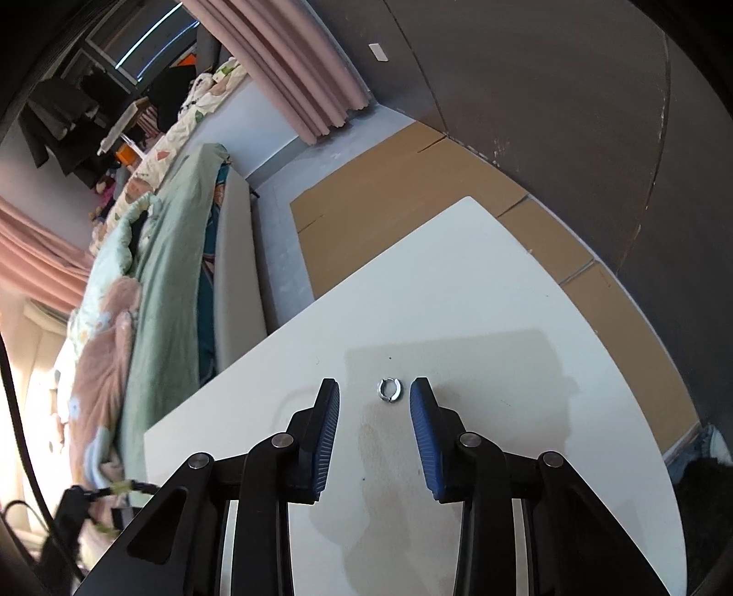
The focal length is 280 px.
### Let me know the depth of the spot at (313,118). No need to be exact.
109 centimeters

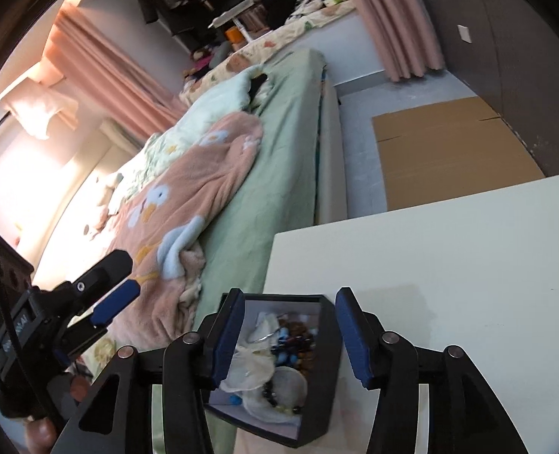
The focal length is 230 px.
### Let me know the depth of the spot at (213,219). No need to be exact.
43 centimeters

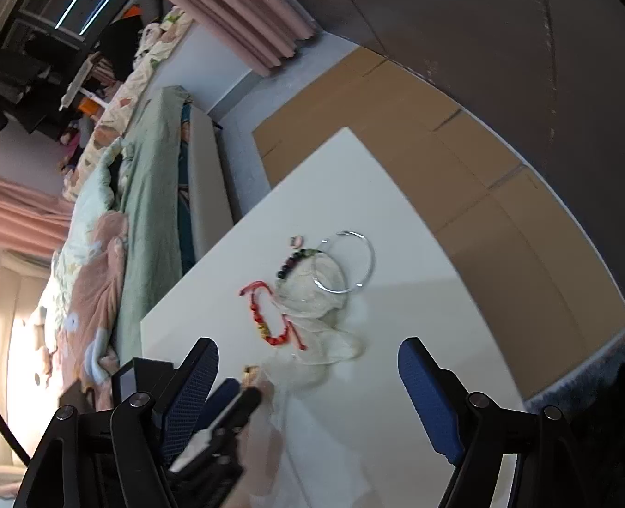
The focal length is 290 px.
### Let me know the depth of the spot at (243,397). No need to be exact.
19 centimeters

